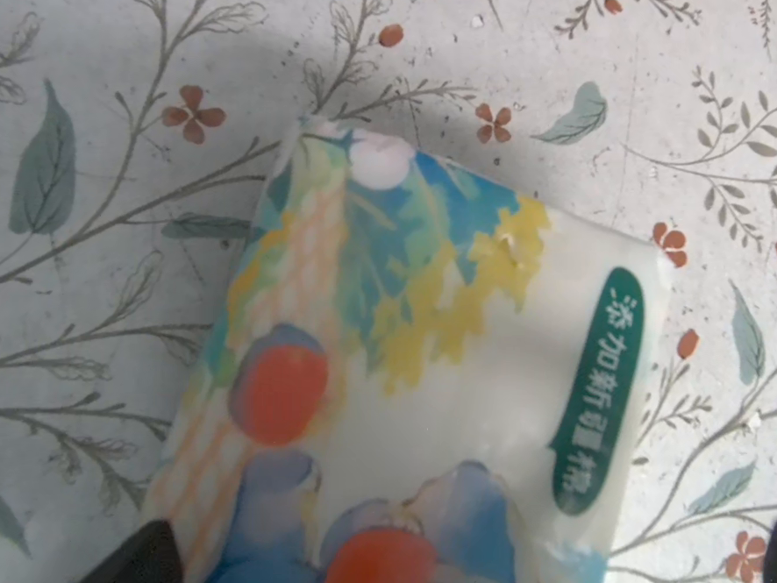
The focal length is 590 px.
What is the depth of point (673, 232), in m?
0.194
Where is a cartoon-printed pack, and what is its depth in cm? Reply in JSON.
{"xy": [403, 421], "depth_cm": 10.7}
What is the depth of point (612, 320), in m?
0.122
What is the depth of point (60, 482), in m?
0.140
